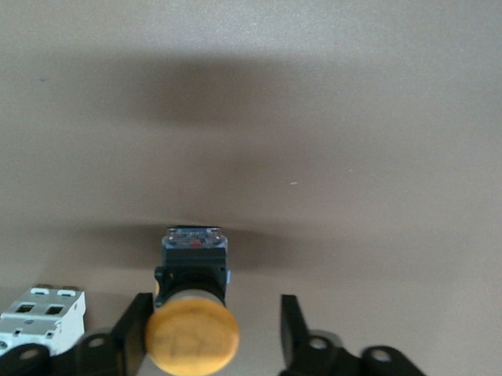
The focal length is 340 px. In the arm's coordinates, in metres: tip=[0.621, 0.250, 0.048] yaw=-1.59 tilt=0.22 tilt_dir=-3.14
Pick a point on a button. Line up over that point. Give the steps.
Button: pixel (191, 333)
Going straight down, the gripper lands at: (219, 312)
Gap right in the image ≈ -0.008 m
Gap up in the image ≈ 0.019 m (measured parallel to the ground, though from here the point appears below the landing spot)
Image right, in the arm's axes = (cos(yaw), sin(yaw)) = (cos(-1.59), sin(-1.59)) = (-0.019, -1.000)
Image up, in the arm's axes = (-sin(yaw), cos(yaw)) = (1.000, -0.019)
Move = gap right × image right + gap up × image up = -0.008 × (-0.019, -1.000) + 0.019 × (1.000, -0.019) = (0.019, 0.008) m
New position = tip + move = (0.621, 0.250) + (0.019, 0.008) = (0.640, 0.258) m
Length of the move = √(0.019² + 0.008²) = 0.021 m
Lined up before the move (within 0.02 m)? 0.021 ≥ 0.02, so no
